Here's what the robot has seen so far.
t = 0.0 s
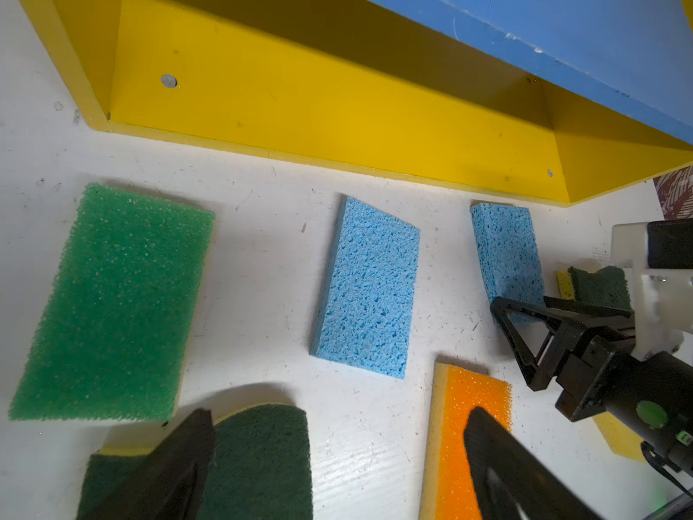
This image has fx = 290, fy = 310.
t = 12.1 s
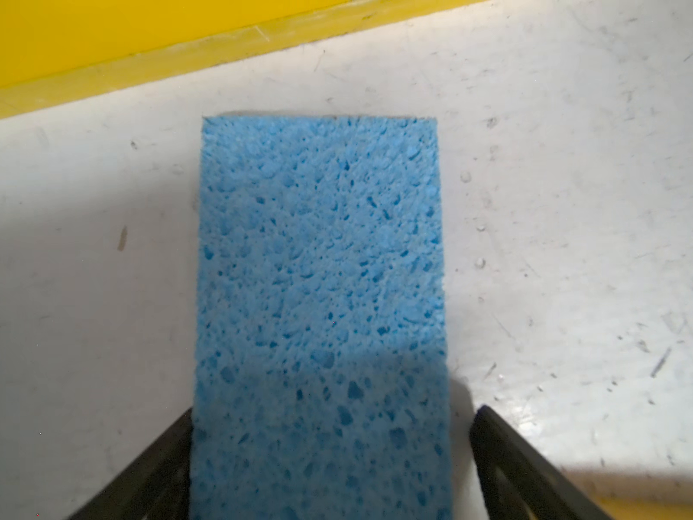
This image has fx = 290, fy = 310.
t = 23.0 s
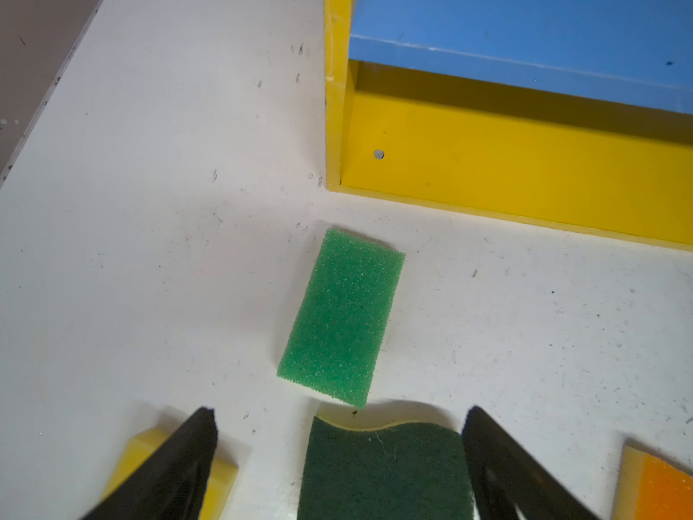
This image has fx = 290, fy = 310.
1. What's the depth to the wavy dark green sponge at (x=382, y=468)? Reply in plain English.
Looks like 0.193m.
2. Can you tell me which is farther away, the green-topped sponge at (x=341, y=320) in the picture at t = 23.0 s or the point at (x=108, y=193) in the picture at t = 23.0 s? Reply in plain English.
The point at (x=108, y=193) in the picture at t = 23.0 s, I'd say.
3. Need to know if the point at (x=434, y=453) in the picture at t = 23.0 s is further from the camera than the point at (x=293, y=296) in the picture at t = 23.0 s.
no
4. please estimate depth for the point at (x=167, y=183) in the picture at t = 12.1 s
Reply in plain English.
I'd say 0.101m.
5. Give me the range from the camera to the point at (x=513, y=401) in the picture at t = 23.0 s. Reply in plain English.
0.232m.
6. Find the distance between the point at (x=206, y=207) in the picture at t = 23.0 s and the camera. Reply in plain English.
I'd estimate 0.259m.
